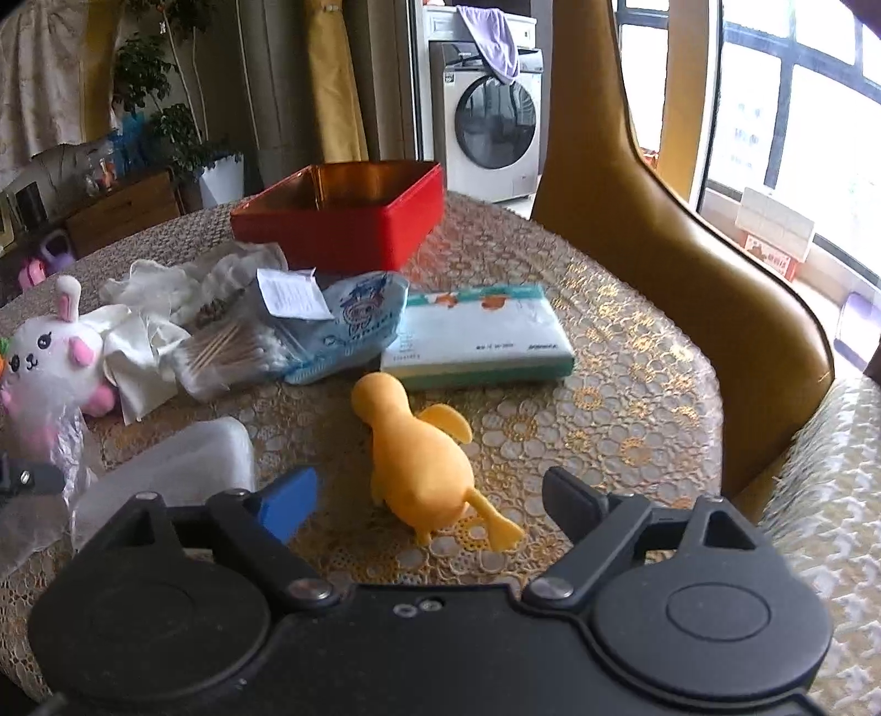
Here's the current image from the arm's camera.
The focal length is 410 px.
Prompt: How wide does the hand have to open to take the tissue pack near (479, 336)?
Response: Close to 108 mm.

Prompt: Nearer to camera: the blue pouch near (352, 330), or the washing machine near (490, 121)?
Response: The blue pouch is in front.

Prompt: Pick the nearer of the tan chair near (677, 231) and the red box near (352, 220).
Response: the red box

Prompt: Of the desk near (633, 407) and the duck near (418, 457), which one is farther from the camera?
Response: The desk is further away.

